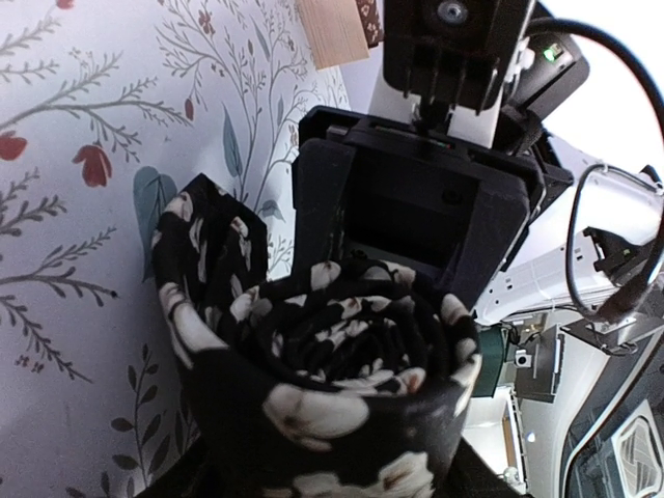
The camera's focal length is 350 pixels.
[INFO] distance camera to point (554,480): 3.371m
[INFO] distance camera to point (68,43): 0.063m
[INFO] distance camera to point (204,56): 0.128m
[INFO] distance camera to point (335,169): 0.113m
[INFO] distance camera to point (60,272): 0.061m
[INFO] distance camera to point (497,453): 3.472m
